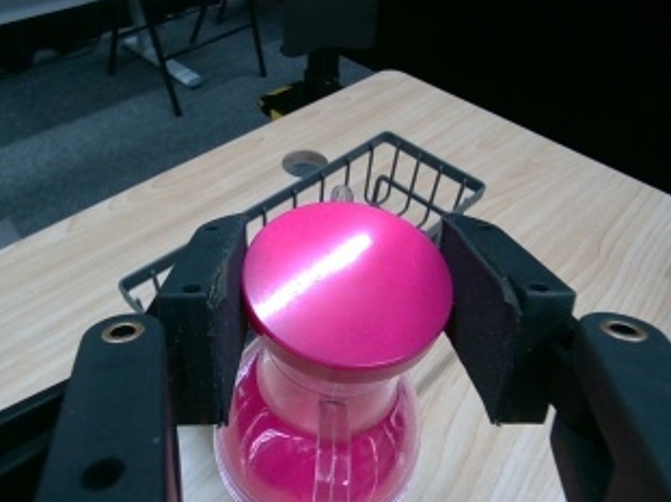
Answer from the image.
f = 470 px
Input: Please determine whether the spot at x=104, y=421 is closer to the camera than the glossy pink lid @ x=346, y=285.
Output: Yes.
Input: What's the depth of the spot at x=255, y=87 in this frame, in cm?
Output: Approx. 184 centimetres.
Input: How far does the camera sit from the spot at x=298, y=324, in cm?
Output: Approx. 8 centimetres.
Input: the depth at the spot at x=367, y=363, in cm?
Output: Approx. 8 centimetres.
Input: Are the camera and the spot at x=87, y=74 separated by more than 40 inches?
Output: Yes.
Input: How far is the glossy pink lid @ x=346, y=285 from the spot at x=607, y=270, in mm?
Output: Approx. 411 millimetres.
